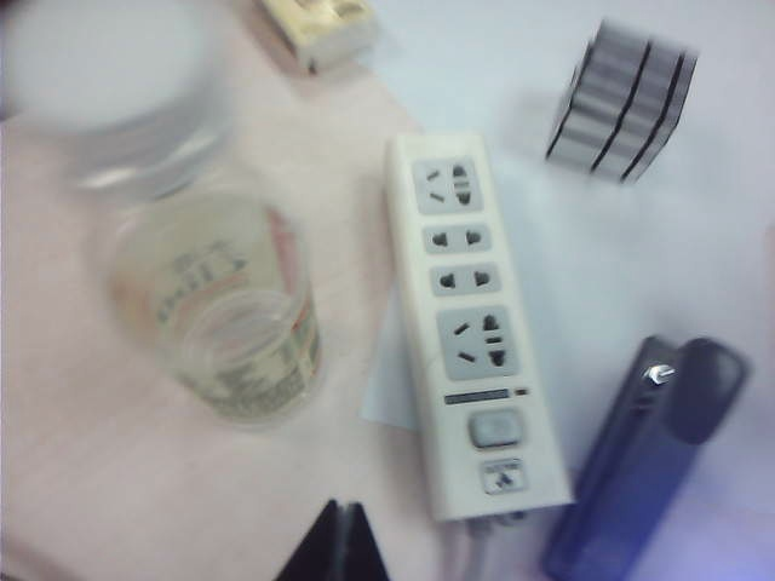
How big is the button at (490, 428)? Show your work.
Actual size ≈ 2.2 cm
Opposite edges: (470, 431), (520, 425)
Size in pixels = √((520 - 470)² + (431 - 425)²) = 50 px
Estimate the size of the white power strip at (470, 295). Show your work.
Actual size ≈ 19.3 cm
Opposite edges: (447, 135), (503, 512)
Size in pixels = √((503 - 447)² + (512 - 135)²) = 381 px
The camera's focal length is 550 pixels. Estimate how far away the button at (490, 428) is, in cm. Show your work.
Depth = focal length · actual size / size in pixels = 550 · 2.2 / 50 = 24.2 cm
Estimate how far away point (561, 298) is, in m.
0.306
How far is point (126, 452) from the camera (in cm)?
25.8
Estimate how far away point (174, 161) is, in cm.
10.2
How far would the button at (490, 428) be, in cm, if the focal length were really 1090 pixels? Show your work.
Depth = focal length · actual size / size in pixels = 1090 · 2.2 / 50 = 48.0 cm
